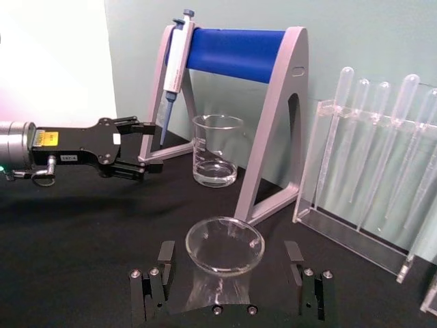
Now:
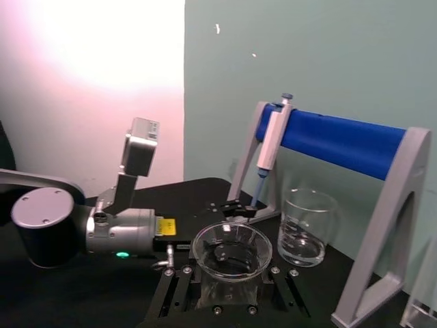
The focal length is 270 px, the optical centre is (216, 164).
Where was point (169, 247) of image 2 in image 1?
[51, 157]
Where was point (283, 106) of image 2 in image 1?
[183, 23]
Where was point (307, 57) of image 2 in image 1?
out of view
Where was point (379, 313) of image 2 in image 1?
[276, 215]
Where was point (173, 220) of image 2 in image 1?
[56, 133]
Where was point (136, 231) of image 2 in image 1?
[6, 142]
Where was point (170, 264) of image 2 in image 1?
[49, 173]
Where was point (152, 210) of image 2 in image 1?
[28, 122]
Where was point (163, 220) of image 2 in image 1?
[44, 133]
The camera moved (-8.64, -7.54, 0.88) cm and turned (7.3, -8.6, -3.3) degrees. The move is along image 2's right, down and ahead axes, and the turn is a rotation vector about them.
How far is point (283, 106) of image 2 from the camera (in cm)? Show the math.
Same point in image 1: (183, 23)
Lens distortion: small
Without the rotation = (183, 23) rotated by (-7.3, 8.6, 3.3) degrees = (231, 64)
Parallax in x = 231 - 283 = -52 px
Pixels from centre = 231 - 216 = 15 px
Depth = (focal length × move right - pixels from centre × move ahead) / parallax = (270 × (-8.64) - 15 × 0.88) / (-52) = (-2332.8 - 13.2) / (-52) = -2346 / (-52) = 45.1 cm
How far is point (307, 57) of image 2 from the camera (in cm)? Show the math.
Same point in image 1: out of view, so can't triangulate
Estimated depth ≈ 53.5 cm
